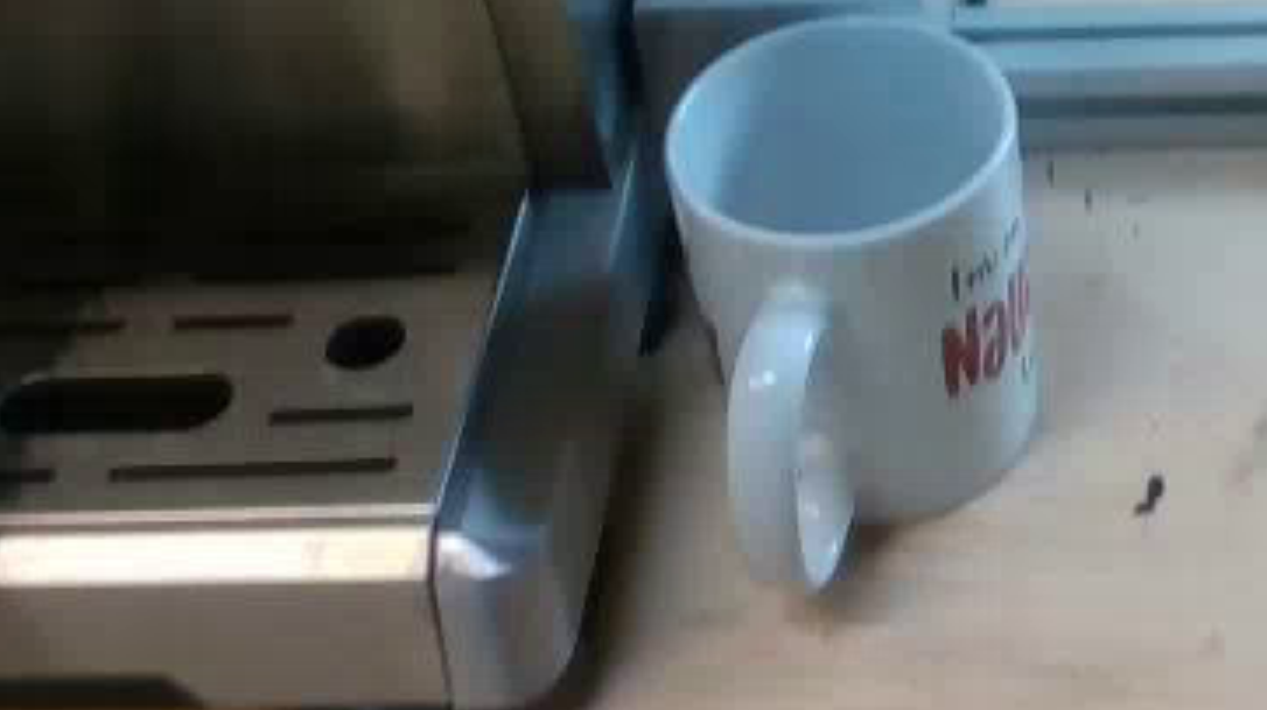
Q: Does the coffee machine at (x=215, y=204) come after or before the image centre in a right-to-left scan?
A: after
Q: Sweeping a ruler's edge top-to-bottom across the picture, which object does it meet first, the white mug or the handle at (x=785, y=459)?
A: the white mug
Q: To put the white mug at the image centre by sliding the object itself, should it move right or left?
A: left
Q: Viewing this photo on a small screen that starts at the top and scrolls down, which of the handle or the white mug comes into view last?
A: the handle
